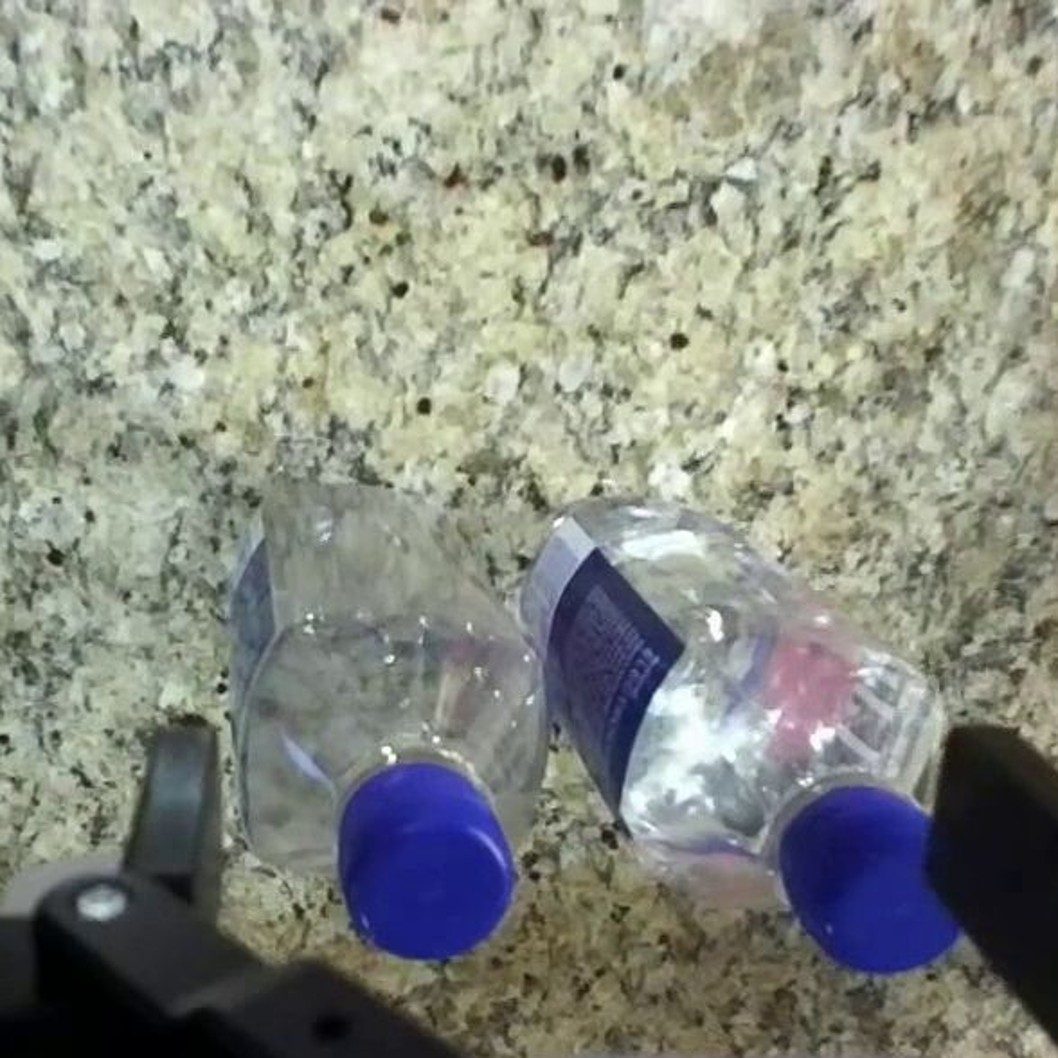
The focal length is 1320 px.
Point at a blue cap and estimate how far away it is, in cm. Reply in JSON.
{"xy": [423, 842], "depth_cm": 22.5}
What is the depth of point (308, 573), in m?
0.30
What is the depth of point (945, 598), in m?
0.41
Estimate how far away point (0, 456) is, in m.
0.37
